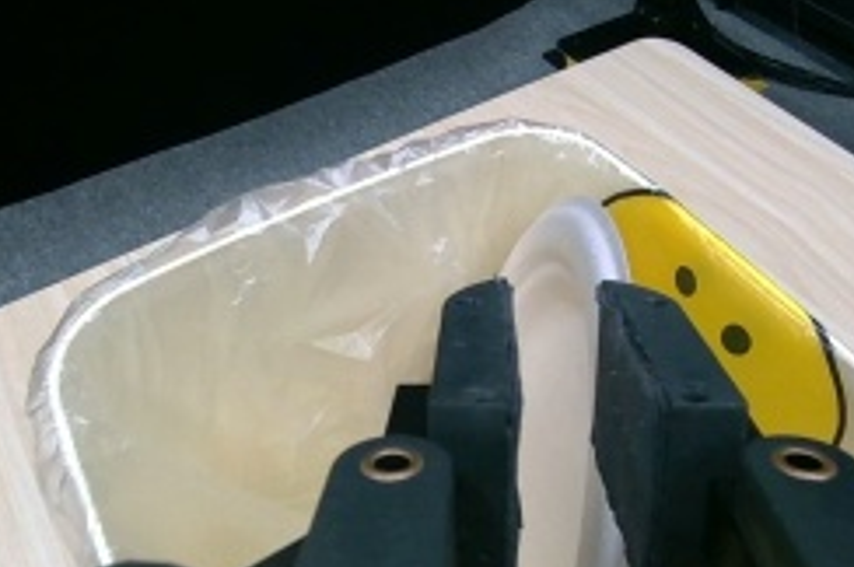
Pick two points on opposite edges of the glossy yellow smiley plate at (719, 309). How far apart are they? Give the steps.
True size ≈ 7.9 cm
Opposite edges: (633, 194), (838, 434)
Apparent size = √((838 − 633)² + (434 − 194)²) = 316 px
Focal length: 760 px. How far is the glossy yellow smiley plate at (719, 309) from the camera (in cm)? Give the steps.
Distance from the camera = focal length × true size ÷ apparent size = 760 × 7.9 ÷ 316 = 19.0 cm
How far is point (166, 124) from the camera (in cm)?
115.9
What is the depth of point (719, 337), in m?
0.197
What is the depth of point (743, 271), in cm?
19.1
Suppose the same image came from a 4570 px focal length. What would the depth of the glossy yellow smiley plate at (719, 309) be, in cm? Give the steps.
Distance from the camera = focal length × true size ÷ apparent size = 4570 × 7.9 ÷ 316 = 114.2 cm
